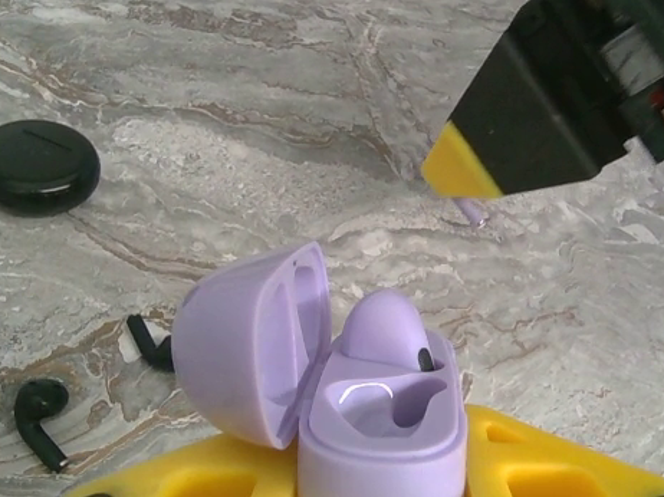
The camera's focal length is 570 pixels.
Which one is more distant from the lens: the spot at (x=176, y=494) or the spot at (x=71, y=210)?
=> the spot at (x=71, y=210)
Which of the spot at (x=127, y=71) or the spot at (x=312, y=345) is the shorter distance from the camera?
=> the spot at (x=312, y=345)
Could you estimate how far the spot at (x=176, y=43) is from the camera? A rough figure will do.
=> 36 centimetres
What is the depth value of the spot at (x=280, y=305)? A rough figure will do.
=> 7 centimetres
